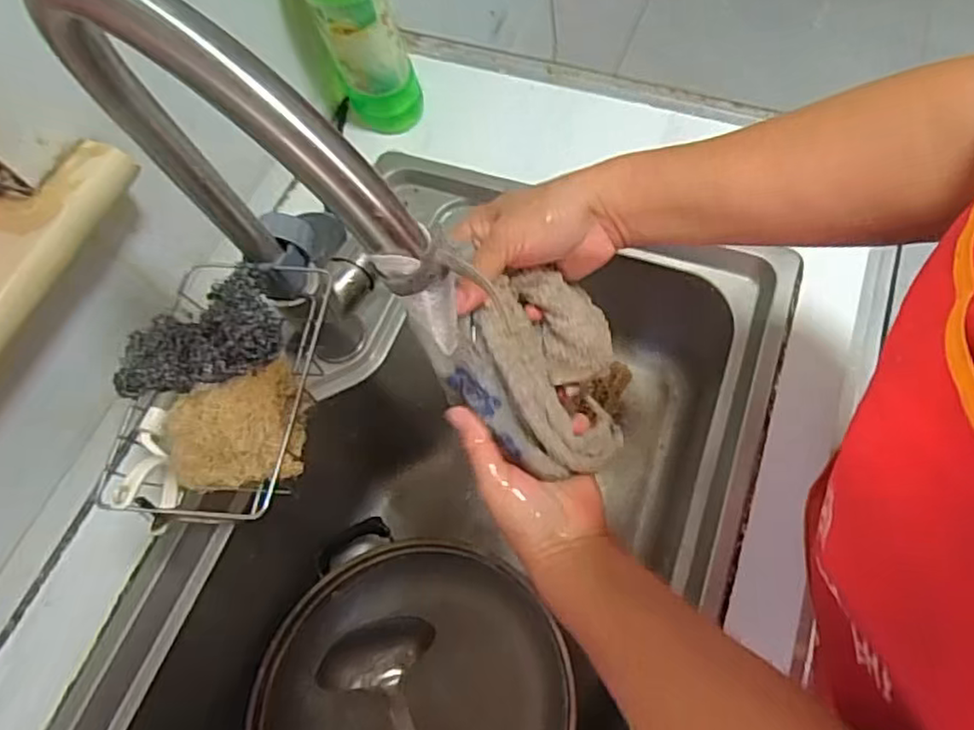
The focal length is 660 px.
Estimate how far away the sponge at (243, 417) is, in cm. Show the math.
Endpoints: (162, 427), (306, 426)
Physical span ≈ 9.5 cm
Span in the image = √((306 − 162)² + (427 − 426)²) = 144 px
Distance from the camera = focal length × physical span ÷ span in the image = 660 × 9.5 ÷ 144 = 43.5 cm
